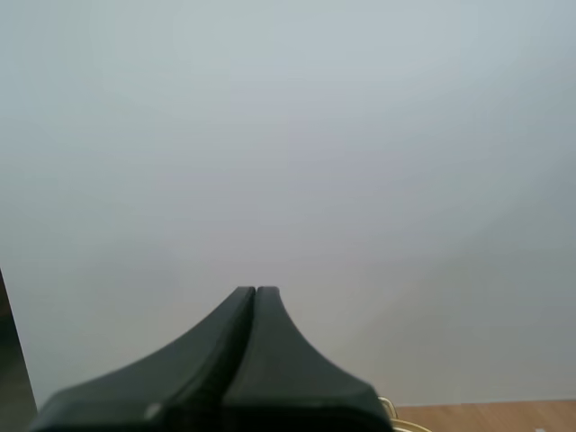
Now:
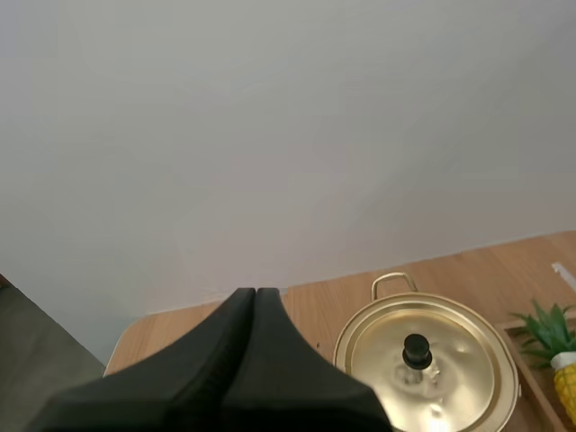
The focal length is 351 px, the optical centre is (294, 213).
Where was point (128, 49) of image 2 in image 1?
[183, 147]
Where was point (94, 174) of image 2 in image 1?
[127, 241]
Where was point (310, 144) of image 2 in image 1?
[315, 239]
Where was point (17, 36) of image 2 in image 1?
[107, 131]
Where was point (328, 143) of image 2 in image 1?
[329, 240]
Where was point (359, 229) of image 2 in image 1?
[352, 324]
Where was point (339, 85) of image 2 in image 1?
[342, 193]
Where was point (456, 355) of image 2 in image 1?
out of view
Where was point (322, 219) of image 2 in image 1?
[318, 310]
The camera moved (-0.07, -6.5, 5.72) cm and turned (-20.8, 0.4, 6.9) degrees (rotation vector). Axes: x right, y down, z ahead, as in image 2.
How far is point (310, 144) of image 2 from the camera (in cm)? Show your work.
Match in image 1: (315, 239)
Lens distortion: small
With the camera's turn undone = (315, 239) rotated by (20.8, -0.4, -6.9) degrees = (308, 106)
Parallax in y = 106 − 144 = -38 px
Pixels from centre = 106 − 213 = -107 px
Depth = (focal length × move down − pixels from centre × move ahead) / parallax = (351 × (-6.5) − (-107) × 5.72) / (-38) = (-2281.5 − (-612.04)) / (-38) = -1669.46 / (-38) = 43.9 cm
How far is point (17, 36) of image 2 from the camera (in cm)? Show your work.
Match in image 1: (107, 131)
Lens distortion: small
With the camera's turn undone = (107, 131) rotated by (20.8, -0.4, -6.9) degrees = (55, 6)
Parallax in x = 55 − 17 = 38 px
Pixels from centre = 55 − 294 = -239 px
Depth = (focal length × move right − pixels from centre × move ahead) / parallax = (351 × (-0.07) − (-239) × 5.72) / 38 = (-24.57 − (-1367.08)) / 38 = 1342.51 / 38 = 35.3 cm
